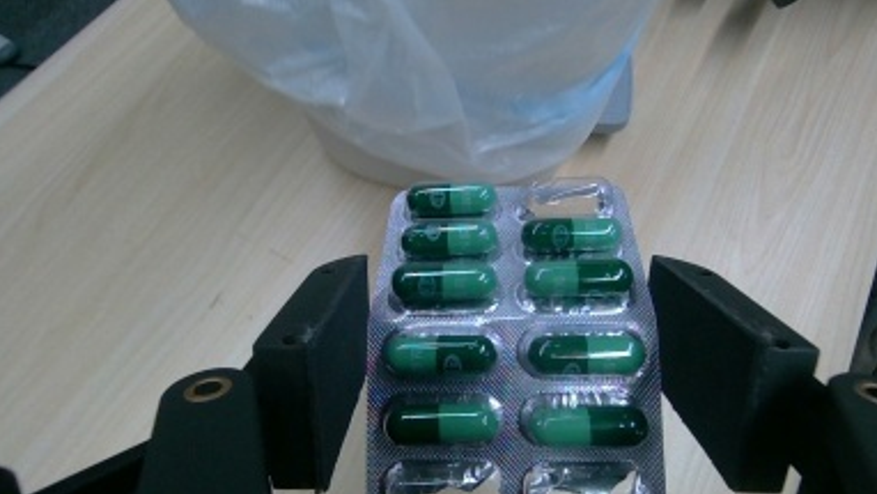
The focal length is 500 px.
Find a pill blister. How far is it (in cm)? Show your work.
Pixel: (513, 361)
Edges: (368, 356), (657, 356)
Size in pixels = 657 - 368 = 289 px
True size ≈ 5.0 cm
Distance from the camera = focal length * true size / size in pixels = 500 * 5.0 / 289 = 8.7 cm
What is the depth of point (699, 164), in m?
0.338
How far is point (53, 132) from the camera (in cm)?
36.5
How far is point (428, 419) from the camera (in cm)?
8.1
